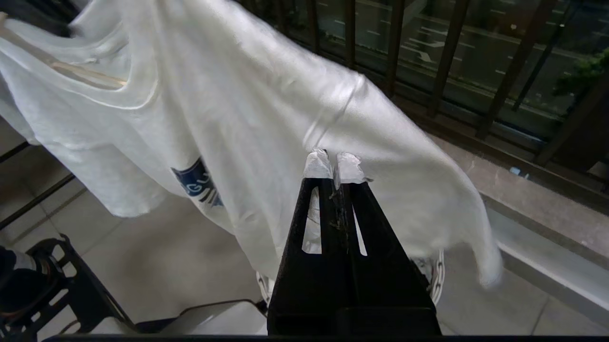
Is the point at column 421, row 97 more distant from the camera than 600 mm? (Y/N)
Y.

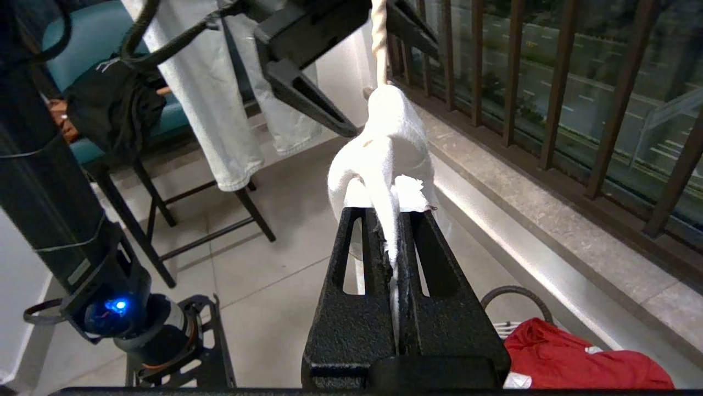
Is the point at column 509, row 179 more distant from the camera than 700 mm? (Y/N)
Y.

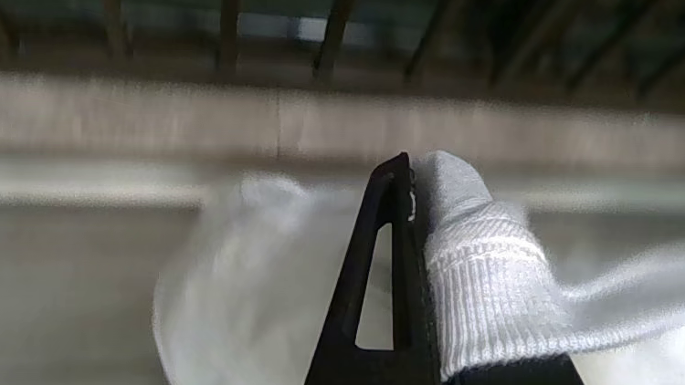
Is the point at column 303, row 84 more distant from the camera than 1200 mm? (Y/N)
N.

